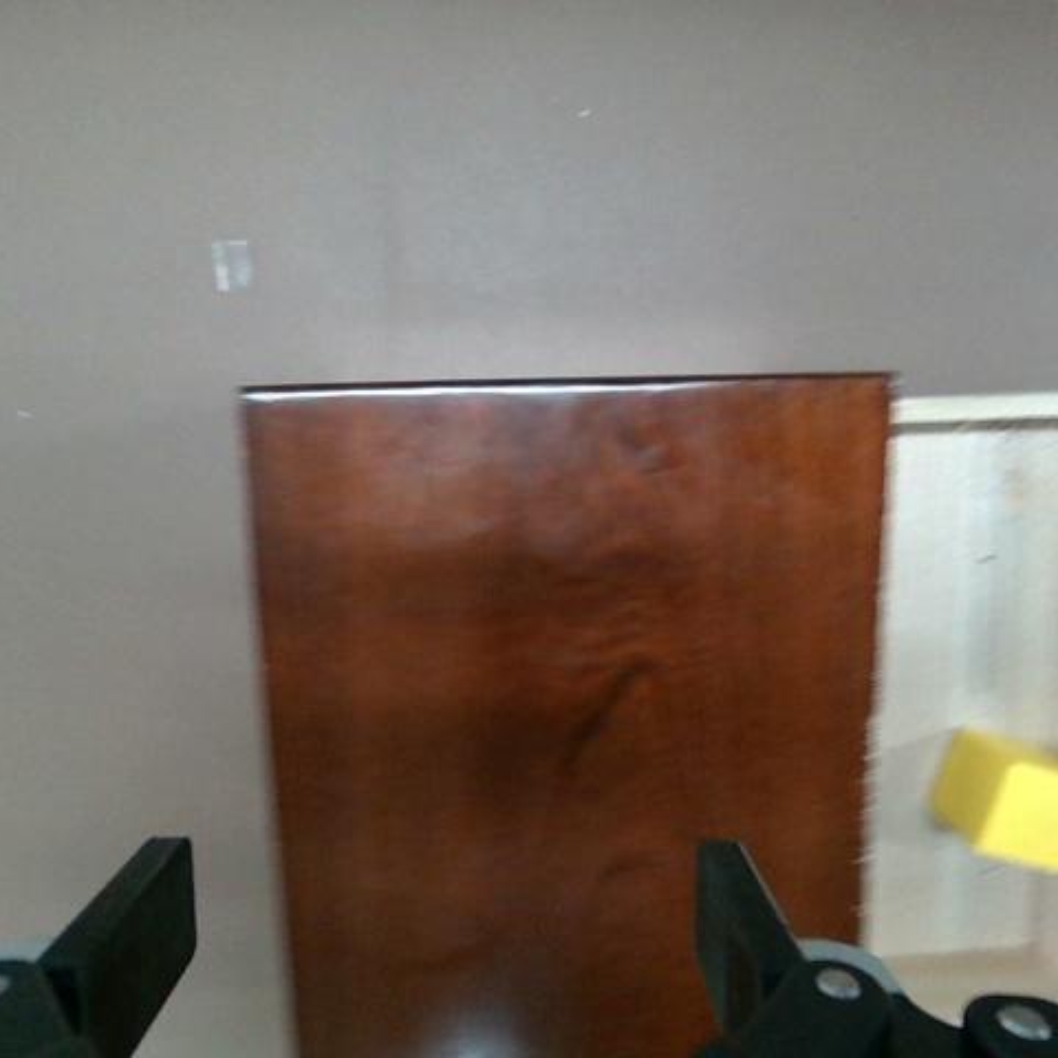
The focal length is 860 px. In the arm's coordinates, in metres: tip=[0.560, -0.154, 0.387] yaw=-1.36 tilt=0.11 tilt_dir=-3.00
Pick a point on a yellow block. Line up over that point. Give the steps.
Yellow block: at (1010, 794)
Going straight down, the gripper lands at: (478, 602)
Gap right in the image ≈ 0.256 m
Gap up in the image ≈ -0.118 m
Image right, in the arm's axes = (cos(yaw), sin(yaw)) = (cos(-1.36), sin(-1.36)) = (0.209, -0.978)
Image up, in the arm's axes = (-sin(yaw), cos(yaw)) = (0.978, 0.209)
Move = gap right · image right + gap up · image up = 0.256 · (0.209, -0.978) + (-0.118) · (0.978, 0.209) = (-0.062, -0.275) m
Goal = tip + move = (0.560, -0.154) + (-0.062, -0.275) = (0.498, -0.429) m
Length of the move = √((-0.062)² + (-0.275)²) = 0.282 m
Lined up to begin with (within 0.02 m)? 0.282 ≥ 0.02, so no
